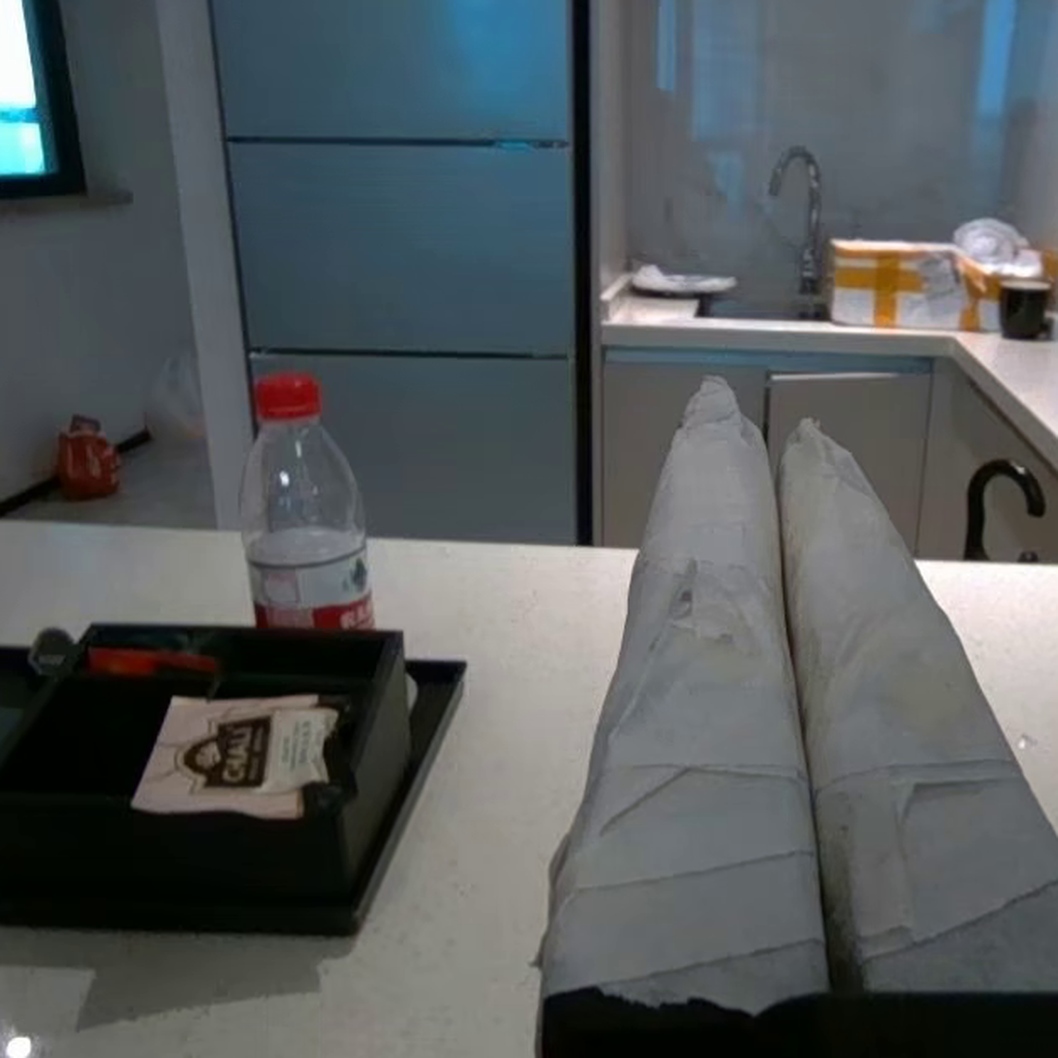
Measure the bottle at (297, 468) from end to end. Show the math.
True size ≈ 13.2 cm
Edges: (289, 374), (312, 628)
Apparent size = √((312 - 289)² + (628 - 374)²) = 255 px
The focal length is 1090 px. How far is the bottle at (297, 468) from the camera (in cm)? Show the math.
Depth = focal length · true size / apparent size = 1090 · 13.2 / 255 = 56.4 cm
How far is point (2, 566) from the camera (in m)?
0.867
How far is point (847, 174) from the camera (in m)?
2.539
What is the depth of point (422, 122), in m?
1.939
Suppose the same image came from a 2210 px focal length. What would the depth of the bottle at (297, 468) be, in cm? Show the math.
Depth = focal length · true size / apparent size = 2210 · 13.2 / 255 = 114.4 cm
